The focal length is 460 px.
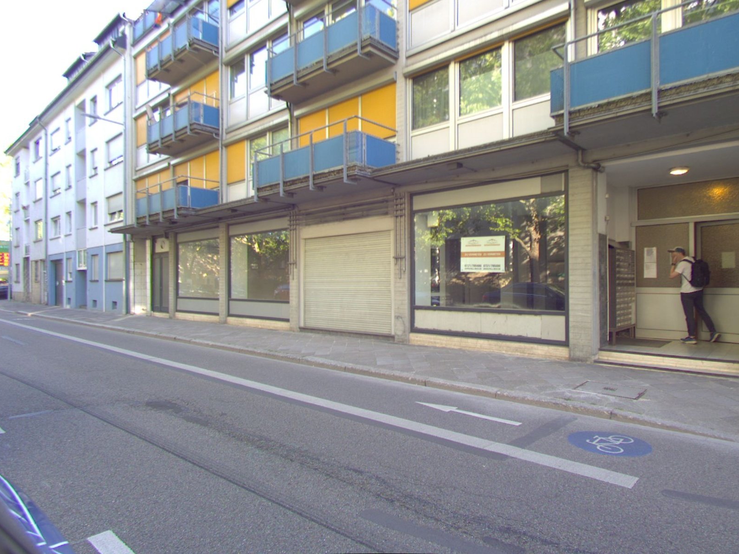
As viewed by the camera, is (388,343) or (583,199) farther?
(388,343)

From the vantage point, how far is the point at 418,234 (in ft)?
34.8

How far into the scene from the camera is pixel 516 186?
28.4ft

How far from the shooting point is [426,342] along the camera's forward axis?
10094 millimetres

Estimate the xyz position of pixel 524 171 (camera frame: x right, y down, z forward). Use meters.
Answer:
(2.90, -1.91, 8.46)

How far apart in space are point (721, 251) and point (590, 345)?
3.49 metres

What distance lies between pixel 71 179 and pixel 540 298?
27700 millimetres

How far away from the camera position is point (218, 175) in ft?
53.7

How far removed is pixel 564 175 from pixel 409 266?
381cm

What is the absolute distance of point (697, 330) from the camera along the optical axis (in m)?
8.25

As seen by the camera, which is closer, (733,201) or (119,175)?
(733,201)

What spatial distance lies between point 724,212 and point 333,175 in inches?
302

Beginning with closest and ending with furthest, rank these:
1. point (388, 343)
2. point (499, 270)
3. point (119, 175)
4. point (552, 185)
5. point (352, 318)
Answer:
point (552, 185), point (499, 270), point (388, 343), point (352, 318), point (119, 175)

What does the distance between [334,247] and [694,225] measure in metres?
8.02

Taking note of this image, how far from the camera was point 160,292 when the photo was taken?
19633 mm

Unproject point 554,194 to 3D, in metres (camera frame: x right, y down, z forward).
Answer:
(3.33, -1.44, 8.13)

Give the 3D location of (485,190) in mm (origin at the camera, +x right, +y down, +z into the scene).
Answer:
(2324, -1679, 9136)

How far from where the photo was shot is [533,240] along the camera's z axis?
16181 millimetres

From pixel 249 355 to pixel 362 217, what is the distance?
418 centimetres

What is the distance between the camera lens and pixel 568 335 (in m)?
7.98

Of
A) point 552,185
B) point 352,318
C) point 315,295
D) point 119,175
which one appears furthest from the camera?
point 119,175

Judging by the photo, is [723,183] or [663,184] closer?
[723,183]

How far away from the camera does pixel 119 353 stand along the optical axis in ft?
35.8
